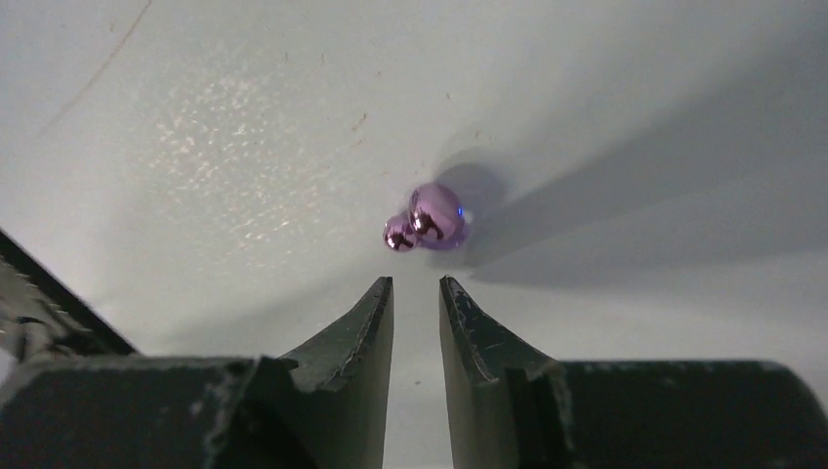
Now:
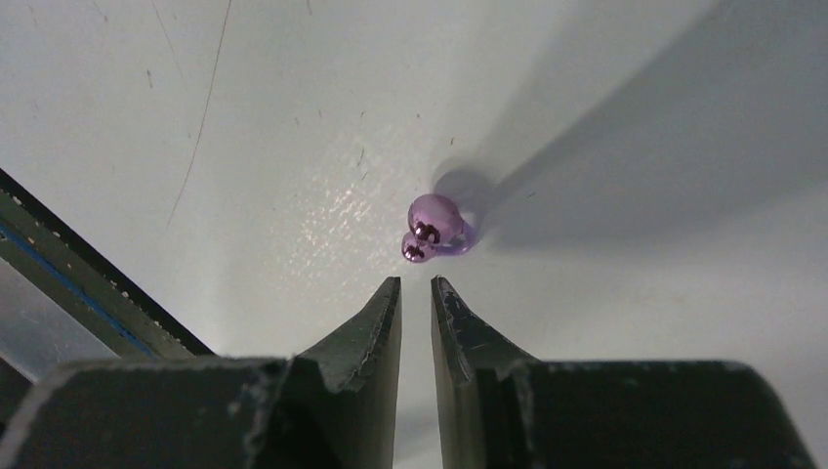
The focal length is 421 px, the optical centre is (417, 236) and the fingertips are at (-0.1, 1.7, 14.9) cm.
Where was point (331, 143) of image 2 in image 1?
[326, 96]
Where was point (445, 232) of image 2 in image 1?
[447, 229]
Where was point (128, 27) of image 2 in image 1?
out of view
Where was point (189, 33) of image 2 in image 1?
out of view
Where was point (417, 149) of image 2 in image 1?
[433, 131]
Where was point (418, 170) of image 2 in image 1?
[425, 154]
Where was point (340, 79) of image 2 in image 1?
[362, 25]
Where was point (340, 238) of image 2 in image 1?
[301, 204]
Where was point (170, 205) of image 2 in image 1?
[55, 108]
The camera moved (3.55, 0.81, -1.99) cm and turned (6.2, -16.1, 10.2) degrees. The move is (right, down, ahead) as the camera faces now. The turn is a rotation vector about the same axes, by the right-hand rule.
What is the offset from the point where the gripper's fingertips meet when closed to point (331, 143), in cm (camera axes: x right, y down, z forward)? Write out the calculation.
Match in image 1: (326, 96)
Lens distortion: small
Corrected for the turn = (326, 96) rotated by (-6.2, 16.1, -10.2) degrees = (428, 155)
Shift in x = 428 − 331 = 97 px
Pixels from centre = 428 − 417 = 11 px
Depth = (focal length × move right − pixels from centre × move ahead) ÷ shift = (421 × 3.55 − 11 × (-1.99)) ÷ 97 = (1494.55 − (-21.89)) ÷ 97 = 1516.44 ÷ 97 = 15.6 cm
Right of the camera = (x − centre x) × depth ÷ focal length = (331 − 417) × 15.6 ÷ 421 = -3.2 cm
Down from the camera = (y − centre y) × depth ÷ focal length = (143 − 236) × 15.6 ÷ 421 = -3.4 cm
Offset = (right, down, depth) − fingertips = (-3.2, -3.4, 15.6) − (-0.1, 1.7, 14.9) = (-3.1, -5.1, 0.7) cm
Would closing now pinch that exact spot? no
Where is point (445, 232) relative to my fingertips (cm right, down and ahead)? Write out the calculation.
Match in image 1: (447, 229)
Lens distortion: small
Corrected for the turn = (447, 229) rotated by (-6.2, 16.1, -10.2) degrees = (574, 259)
Shift in x = 574 − 445 = 129 px
Pixels from centre = 574 − 417 = 157 px
Depth = (focal length × move right − pixels from centre × move ahead) ÷ shift = (421 × 3.55 − 157 × (-1.99)) ÷ 129 = (1494.55 − (-312.43)) ÷ 129 = 1806.98 ÷ 129 = 14.0 cm
Right of the camera = (x − centre x) × depth ÷ focal length = (445 − 417) × 14.0 ÷ 421 = 0.9 cm
Down from the camera = (y − centre y) × depth ÷ focal length = (232 − 236) × 14.0 ÷ 421 = -0.1 cm
Offset = (right, down, depth) − fingertips = (0.9, -0.1, 14.0) − (-0.1, 1.7, 14.9) = (1.0, -1.8, -0.9) cm
Would closing now pinch that exact spot? no
